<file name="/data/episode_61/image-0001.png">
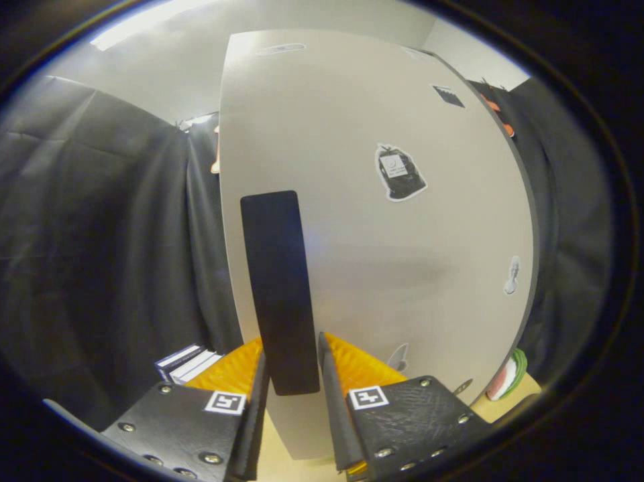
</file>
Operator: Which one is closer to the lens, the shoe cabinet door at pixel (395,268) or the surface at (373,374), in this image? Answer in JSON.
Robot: {"value": "surface at (373,374)"}
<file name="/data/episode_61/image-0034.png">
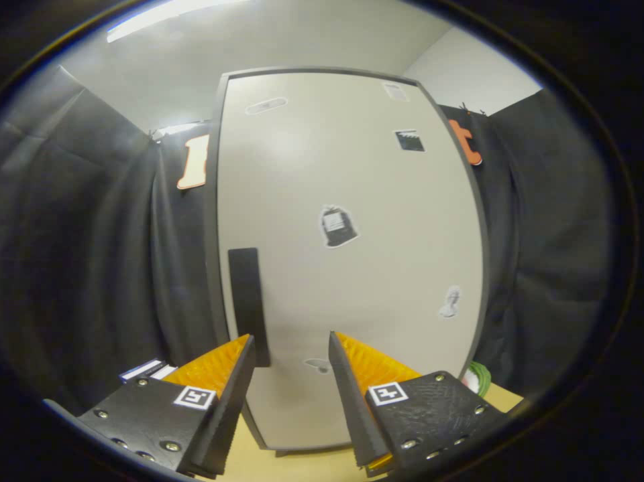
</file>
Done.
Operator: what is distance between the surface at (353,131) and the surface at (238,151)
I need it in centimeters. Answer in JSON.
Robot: {"value_cm": 14}
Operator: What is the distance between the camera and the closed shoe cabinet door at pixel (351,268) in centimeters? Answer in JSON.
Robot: {"value_cm": 22}
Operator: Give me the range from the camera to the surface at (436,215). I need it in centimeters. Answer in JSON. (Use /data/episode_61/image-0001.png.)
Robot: {"value_cm": 17}
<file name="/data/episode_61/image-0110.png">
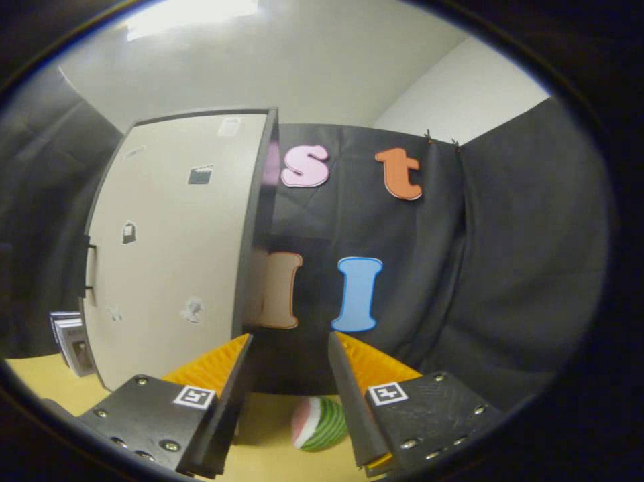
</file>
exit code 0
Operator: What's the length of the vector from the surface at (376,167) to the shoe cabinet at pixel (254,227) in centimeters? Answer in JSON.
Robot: {"value_cm": 68}
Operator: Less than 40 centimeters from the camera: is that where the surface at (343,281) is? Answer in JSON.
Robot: {"value": false}
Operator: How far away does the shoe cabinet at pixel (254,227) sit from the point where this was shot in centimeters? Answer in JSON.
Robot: {"value_cm": 34}
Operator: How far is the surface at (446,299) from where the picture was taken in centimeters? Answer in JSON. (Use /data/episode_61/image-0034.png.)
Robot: {"value_cm": 24}
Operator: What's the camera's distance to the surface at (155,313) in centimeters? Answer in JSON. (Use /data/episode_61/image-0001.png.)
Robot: {"value_cm": 52}
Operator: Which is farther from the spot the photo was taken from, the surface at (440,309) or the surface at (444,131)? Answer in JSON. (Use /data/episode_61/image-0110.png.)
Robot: {"value": "surface at (444,131)"}
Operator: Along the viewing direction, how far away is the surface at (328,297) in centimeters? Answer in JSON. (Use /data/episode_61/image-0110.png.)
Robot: {"value_cm": 79}
